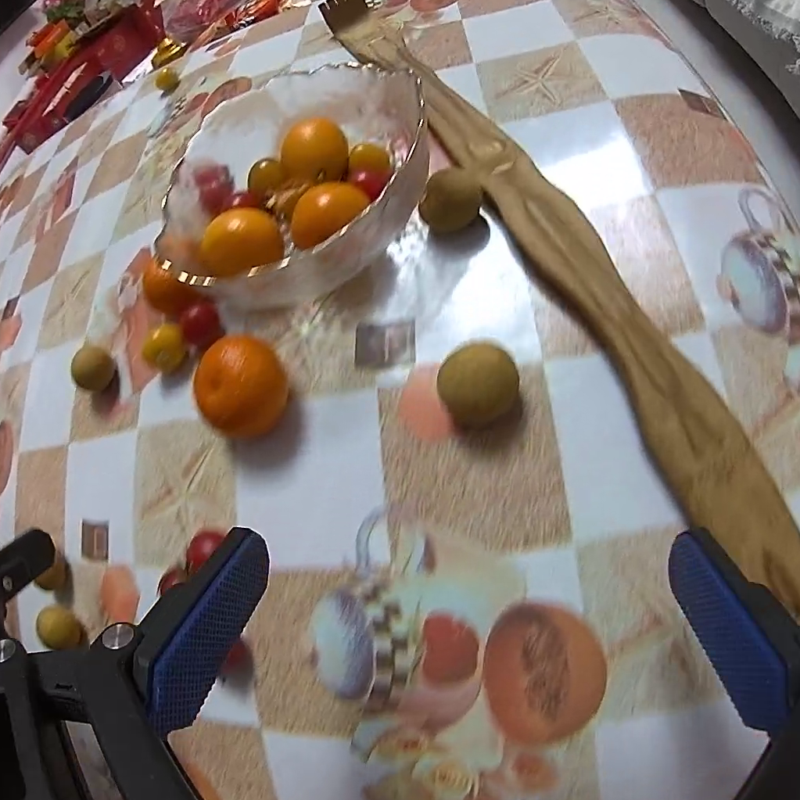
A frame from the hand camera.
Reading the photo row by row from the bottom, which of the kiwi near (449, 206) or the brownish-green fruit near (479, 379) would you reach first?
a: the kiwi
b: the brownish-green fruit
b
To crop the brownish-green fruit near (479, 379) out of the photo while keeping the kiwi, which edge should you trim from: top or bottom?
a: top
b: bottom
b
